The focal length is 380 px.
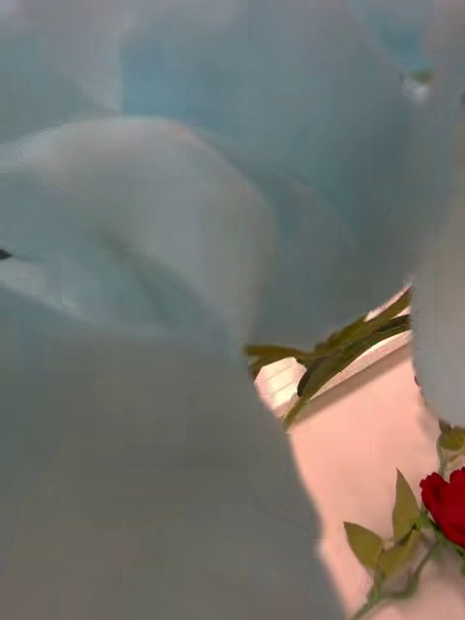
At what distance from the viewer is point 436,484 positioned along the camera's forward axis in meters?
0.369

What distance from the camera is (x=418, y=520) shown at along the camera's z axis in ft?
1.208

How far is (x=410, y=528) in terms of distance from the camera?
0.370 meters

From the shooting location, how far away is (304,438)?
56.7 cm

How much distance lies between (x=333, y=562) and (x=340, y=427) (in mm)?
181

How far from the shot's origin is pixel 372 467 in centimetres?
47.2

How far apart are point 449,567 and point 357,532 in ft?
0.292

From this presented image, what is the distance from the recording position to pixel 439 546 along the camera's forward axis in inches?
14.41

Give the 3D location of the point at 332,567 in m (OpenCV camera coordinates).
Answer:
(0.113, 0.274, 0.404)

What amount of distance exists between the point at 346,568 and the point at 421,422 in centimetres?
19.8

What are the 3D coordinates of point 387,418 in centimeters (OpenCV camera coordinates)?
(21.7, 14.7, 51.6)

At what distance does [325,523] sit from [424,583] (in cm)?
11.8

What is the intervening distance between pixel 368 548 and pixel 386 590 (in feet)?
0.122

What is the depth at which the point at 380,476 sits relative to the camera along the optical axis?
457mm

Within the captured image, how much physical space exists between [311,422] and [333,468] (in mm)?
92

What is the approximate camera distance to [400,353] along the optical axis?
0.599 m

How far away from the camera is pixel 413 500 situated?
382 millimetres

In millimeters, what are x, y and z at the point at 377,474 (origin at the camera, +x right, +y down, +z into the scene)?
(182, 199, 461)
